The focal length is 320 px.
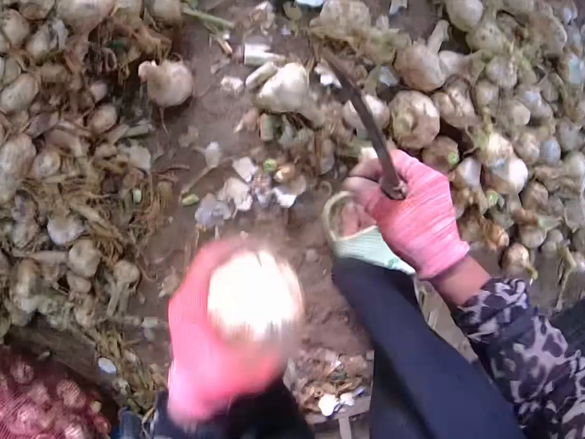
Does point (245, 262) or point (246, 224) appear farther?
point (246, 224)

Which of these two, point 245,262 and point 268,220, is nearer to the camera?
point 245,262

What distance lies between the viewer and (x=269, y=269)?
0.185 metres

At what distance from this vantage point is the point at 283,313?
0.567ft

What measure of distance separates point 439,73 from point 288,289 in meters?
0.319

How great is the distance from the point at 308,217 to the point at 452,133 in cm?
23.3

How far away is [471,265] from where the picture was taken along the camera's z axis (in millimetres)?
235

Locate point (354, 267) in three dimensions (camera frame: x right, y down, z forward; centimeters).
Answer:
(5.5, 4.2, 28.0)

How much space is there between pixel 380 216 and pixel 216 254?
0.439ft

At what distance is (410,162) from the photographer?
0.238m

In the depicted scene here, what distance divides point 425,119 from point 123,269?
43.7 cm

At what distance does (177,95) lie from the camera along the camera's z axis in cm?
32.9

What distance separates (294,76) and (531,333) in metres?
0.340

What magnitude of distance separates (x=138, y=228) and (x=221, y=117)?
189 millimetres

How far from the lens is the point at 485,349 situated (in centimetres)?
22.8

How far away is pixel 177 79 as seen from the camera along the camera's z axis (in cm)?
31.7

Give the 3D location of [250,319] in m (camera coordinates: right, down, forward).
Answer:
(-0.022, 0.054, 0.166)

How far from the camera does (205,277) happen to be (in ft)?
0.610

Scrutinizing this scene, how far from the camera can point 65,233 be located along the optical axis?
14.61 inches

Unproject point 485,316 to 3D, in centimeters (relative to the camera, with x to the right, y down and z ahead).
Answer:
(16.0, 7.4, 21.8)
